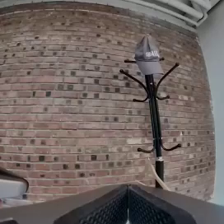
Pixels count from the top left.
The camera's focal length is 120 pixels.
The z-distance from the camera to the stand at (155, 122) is 72.5 centimetres.
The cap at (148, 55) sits 61.0 centimetres from the camera.
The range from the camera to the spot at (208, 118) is 118.0 centimetres.
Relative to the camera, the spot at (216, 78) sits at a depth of 116.4 centimetres.
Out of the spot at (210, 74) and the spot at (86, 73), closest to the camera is the spot at (86, 73).
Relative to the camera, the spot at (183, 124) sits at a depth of 109.8 centimetres.
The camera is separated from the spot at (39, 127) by 88.2 centimetres.
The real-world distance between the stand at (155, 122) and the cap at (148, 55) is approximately 38.7 centimetres.
